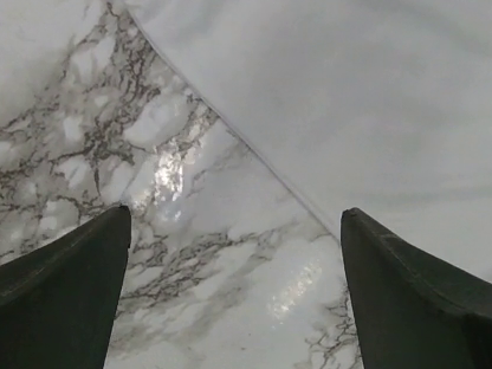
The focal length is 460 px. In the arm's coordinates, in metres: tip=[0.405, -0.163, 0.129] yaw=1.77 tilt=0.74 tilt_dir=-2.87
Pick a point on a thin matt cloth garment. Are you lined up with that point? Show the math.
Thin matt cloth garment: at (414, 50)
Where the gripper would land, going straight down: (254, 166)
Gap right in the image ≈ 0.084 m
Gap up in the image ≈ 0.062 m
Image right, in the arm's axes = (cos(yaw), sin(yaw)) = (cos(1.77), sin(1.77)) = (-0.198, 0.980)
Image up, in the arm's axes = (-sin(yaw), cos(yaw)) = (-0.980, -0.198)
Move = gap right × image right + gap up × image up = 0.084 × (-0.198, 0.980) + 0.062 × (-0.980, -0.198) = (-0.077, 0.070) m
Goal = tip + move = (0.405, -0.163) + (-0.077, 0.070) = (0.328, -0.093) m
Distance to move = √((-0.077)² + 0.070²) = 0.104 m
Lined up (within 0.02 m)? 0.104 ≥ 0.02, so no
